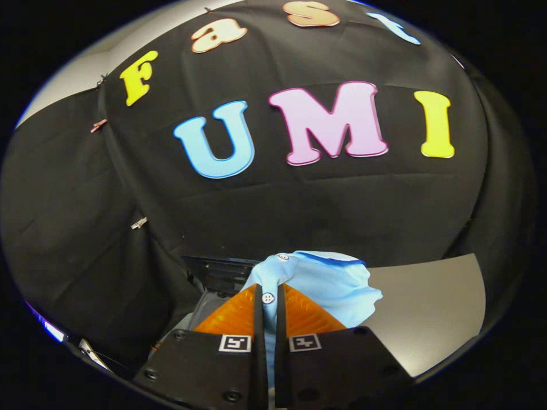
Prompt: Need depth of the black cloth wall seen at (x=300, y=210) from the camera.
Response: Estimated at 73.9 cm.

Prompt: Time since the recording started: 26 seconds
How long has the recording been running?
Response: The recording has been running for 26 seconds.

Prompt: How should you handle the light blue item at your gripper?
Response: Grip the fabric gently and lift it slowly so it doesn't snag or tear.

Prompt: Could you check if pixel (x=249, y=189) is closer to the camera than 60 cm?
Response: no

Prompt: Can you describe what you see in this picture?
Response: My gripper is at a piece of light blue fabric with buttons, in front of a black cloth backdrop decorated with large colourful letters.

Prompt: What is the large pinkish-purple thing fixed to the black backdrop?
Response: A letter M

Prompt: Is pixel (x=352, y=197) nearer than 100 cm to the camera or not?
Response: yes

